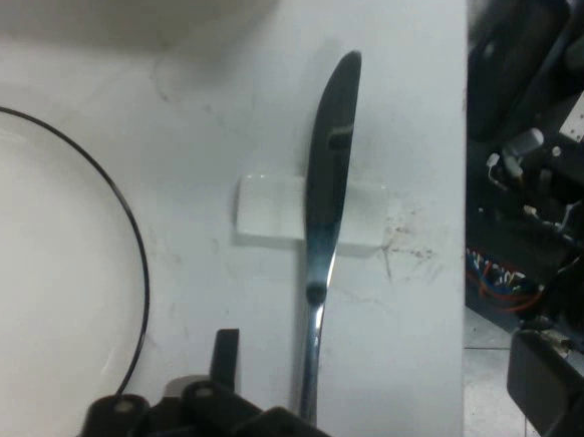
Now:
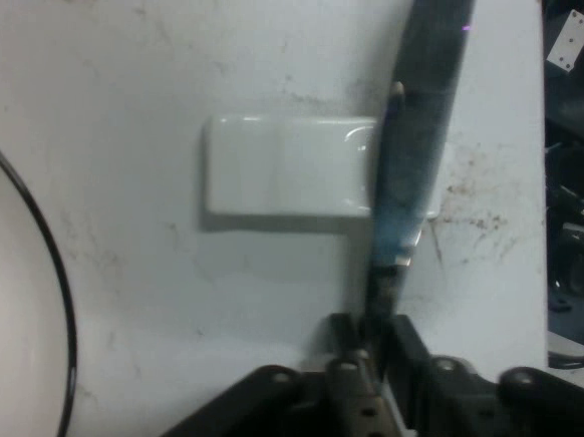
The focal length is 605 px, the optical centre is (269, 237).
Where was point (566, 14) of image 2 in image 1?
[577, 95]
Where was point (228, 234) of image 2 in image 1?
[249, 248]
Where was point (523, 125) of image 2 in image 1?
[450, 190]
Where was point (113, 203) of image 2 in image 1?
[180, 224]
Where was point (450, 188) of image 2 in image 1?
[398, 229]
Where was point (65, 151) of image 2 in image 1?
[154, 190]
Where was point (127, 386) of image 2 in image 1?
[179, 341]
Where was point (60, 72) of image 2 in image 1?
[156, 142]
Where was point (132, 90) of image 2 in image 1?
[197, 155]
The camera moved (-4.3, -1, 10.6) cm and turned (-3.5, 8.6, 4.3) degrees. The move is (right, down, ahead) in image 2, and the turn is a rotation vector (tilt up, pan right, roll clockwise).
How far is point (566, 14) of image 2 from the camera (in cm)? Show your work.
Same point in image 1: (577, 95)
Lens distortion: small
Corrected for the turn = (577, 95) rotated by (3.5, -8.6, -4.3) degrees = (462, 47)
Parallax in x = 462 - 566 = -104 px
Pixels from centre = 462 - 269 = 193 px
Depth = (focal length · move right - pixels from centre · move ahead) / parallax = (605 · (-4.3) - 193 · 10.6) / (-104) = (-2601.5 - 2045.8) / (-104) = -4647.3 / (-104) = 44.7 cm
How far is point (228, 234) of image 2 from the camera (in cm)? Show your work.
Same point in image 1: (249, 248)
Lens distortion: small
Corrected for the turn = (249, 248) rotated by (3.5, -8.6, -4.3) degrees = (156, 216)
Parallax in x = 156 - 228 = -72 px
Pixels from centre = 156 - 269 = -113 px
Depth = (focal length · move right - pixels from centre · move ahead) / parallax = (605 · (-4.3) - (-113) · 10.6) / (-72) = (-2601.5 - (-1197.8)) / (-72) = -1403.7 / (-72) = 19.5 cm
